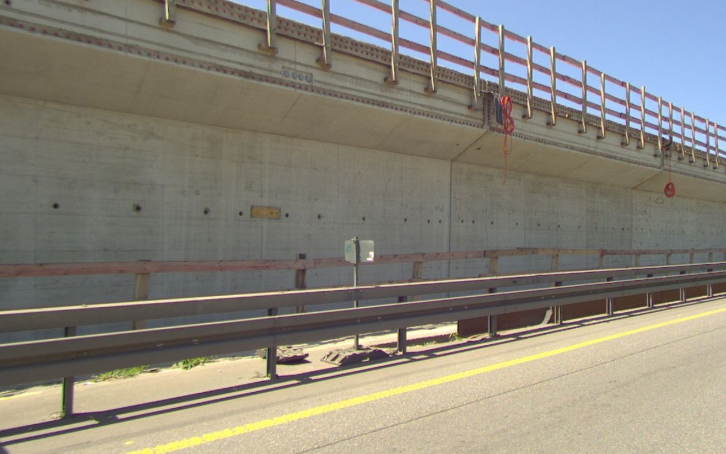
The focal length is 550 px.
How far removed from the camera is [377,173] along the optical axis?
38.4 feet

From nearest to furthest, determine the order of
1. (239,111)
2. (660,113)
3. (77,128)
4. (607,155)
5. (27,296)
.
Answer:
1. (27,296)
2. (77,128)
3. (239,111)
4. (607,155)
5. (660,113)

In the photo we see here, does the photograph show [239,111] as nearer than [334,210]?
Yes

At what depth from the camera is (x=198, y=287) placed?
29.9 ft

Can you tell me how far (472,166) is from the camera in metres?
13.7

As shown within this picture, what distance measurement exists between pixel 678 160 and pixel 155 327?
1879cm

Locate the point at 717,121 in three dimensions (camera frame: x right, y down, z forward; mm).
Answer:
(14543, -4184, 22265)

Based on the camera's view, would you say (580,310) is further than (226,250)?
Yes

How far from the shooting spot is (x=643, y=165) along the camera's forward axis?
58.5 ft

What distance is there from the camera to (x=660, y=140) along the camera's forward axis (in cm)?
1861

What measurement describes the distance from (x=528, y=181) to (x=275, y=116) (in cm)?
841

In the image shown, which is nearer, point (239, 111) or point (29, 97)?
point (29, 97)

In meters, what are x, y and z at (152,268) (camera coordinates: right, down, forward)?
(-2.67, 0.51, 7.00)

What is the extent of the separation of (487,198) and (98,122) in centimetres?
926

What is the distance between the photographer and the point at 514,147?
45.1 feet

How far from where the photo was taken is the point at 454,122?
38.6 ft

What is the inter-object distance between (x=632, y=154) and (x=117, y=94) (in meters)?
15.2

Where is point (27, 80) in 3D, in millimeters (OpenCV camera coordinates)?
(-4454, -1869, 7387)

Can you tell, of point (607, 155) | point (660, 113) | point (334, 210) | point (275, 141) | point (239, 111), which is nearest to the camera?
point (239, 111)

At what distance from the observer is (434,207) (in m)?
12.8

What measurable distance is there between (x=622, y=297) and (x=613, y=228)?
649cm

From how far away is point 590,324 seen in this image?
9.47 m

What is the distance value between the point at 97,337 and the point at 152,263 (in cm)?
200
